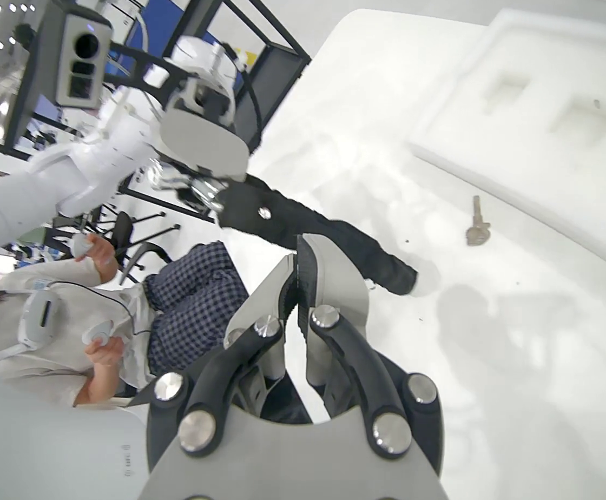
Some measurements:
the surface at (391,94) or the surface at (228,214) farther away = The surface at (391,94)
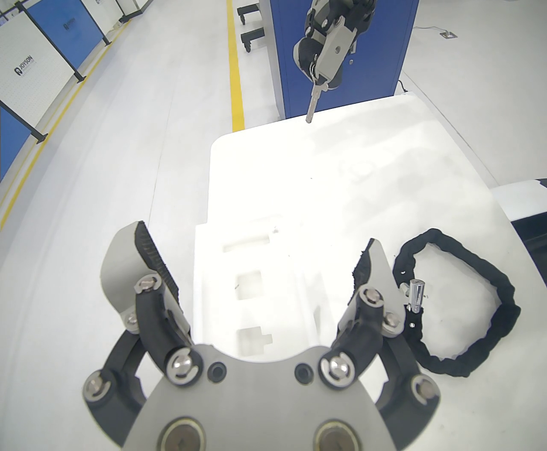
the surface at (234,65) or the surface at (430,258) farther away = The surface at (234,65)
